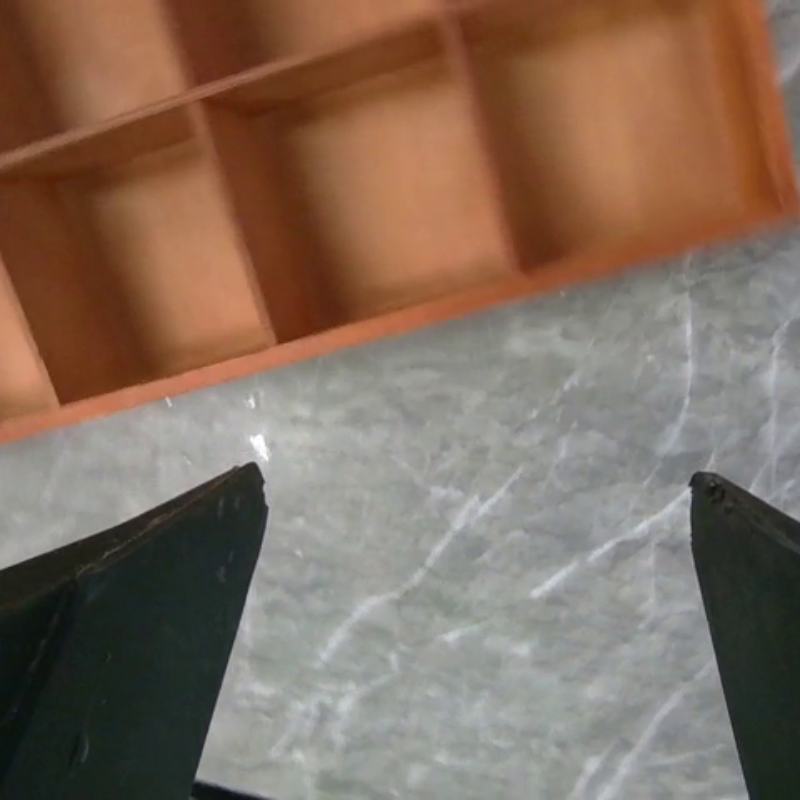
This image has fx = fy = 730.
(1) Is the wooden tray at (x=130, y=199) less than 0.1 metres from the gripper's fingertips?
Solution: Nope.
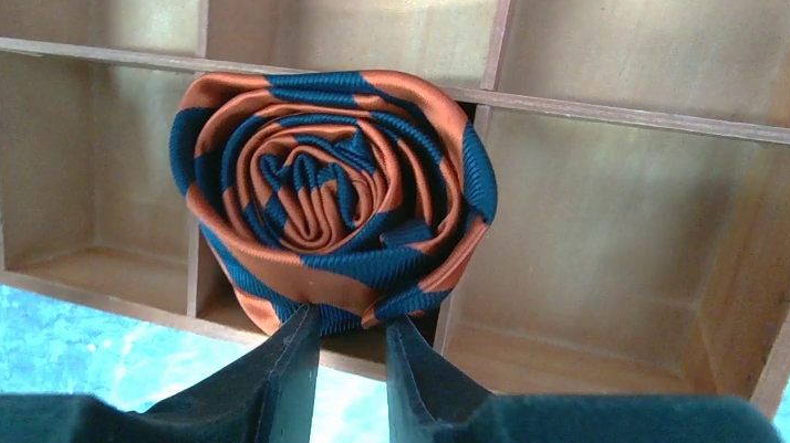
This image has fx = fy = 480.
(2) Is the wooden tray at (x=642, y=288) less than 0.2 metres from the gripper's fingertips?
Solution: Yep.
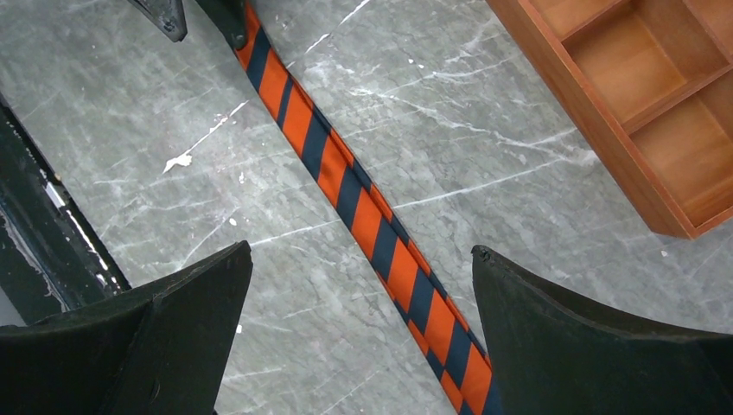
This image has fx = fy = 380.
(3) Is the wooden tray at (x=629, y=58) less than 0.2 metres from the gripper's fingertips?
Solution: Nope.
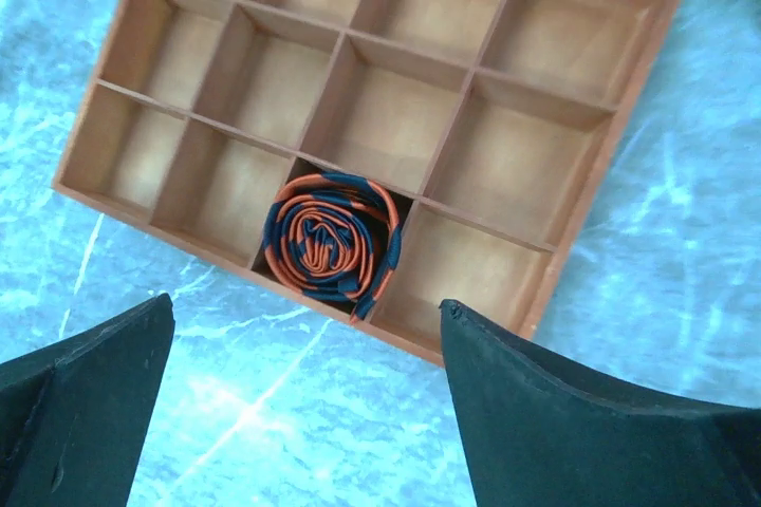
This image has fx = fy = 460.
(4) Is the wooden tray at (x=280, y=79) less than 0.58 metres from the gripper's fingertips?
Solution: Yep.
